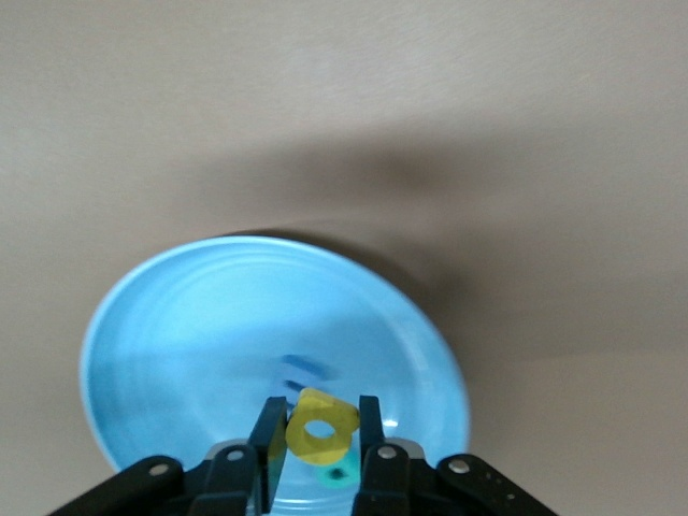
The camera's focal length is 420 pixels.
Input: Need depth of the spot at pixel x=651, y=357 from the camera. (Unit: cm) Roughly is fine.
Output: 20 centimeters
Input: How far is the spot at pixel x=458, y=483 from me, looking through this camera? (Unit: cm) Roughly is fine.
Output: 10 centimeters
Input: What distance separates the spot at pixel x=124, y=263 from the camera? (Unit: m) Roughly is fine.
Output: 0.22 meters
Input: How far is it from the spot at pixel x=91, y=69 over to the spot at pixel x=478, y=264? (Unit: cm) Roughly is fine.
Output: 20 centimeters
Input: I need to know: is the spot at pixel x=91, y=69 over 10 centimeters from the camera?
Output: Yes
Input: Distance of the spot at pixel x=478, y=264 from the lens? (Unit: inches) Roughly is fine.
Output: 8 inches
